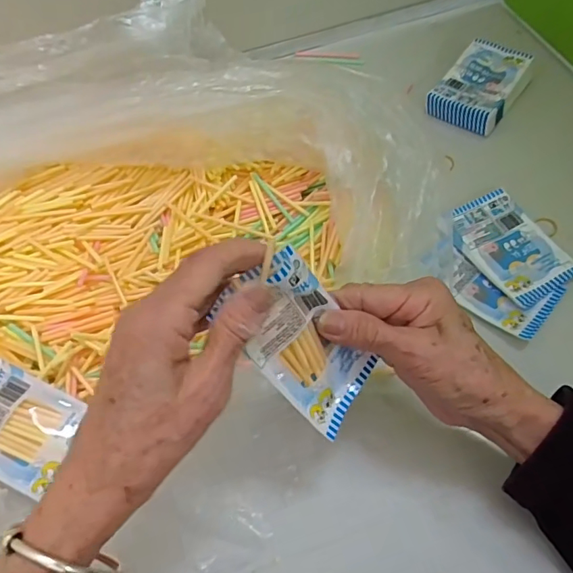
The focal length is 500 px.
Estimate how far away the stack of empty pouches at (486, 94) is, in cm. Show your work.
Endpoints: (509, 48), (451, 124)
Physical size: about 9.9 cm
Apparent size = sqrt((509 - 451)^2 + (124 - 48)^2) = 96 px
Distance = focal length * physical size / apparent size = 500 * 9.9 / 96 = 51.6 cm
